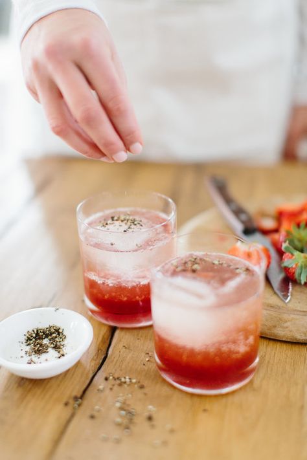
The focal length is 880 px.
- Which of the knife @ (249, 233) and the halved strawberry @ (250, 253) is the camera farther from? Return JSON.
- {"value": "knife"}
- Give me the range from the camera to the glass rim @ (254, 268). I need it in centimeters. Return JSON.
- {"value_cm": 66.4}
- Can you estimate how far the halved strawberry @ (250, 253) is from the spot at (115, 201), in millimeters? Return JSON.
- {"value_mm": 158}
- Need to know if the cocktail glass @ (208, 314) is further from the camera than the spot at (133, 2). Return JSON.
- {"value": false}
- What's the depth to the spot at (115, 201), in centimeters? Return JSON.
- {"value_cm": 79.7}
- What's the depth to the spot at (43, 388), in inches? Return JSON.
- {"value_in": 25.9}
